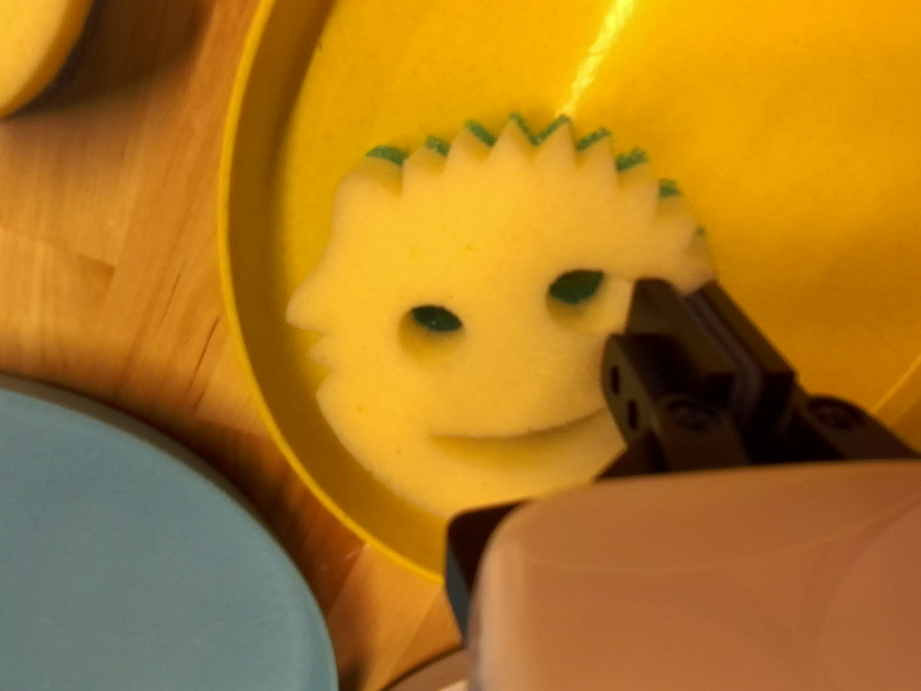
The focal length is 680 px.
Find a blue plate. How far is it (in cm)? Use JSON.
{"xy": [28, 560], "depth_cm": 22.5}
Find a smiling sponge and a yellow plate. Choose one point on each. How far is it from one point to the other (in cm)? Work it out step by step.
Smiling sponge: at (501, 233), depth ≈ 14.7 cm
Yellow plate: at (821, 111), depth ≈ 19.1 cm
Difference in the image plane ≈ 10.5 cm
Depth difference = 19.1 − 14.7 = 4.4 cm
Distance = √(difference in the image plane² + depth difference²) = √(10.5² + 4.4²) = 11.4 cm
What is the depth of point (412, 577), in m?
0.25
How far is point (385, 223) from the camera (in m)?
0.15
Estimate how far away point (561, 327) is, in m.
0.16
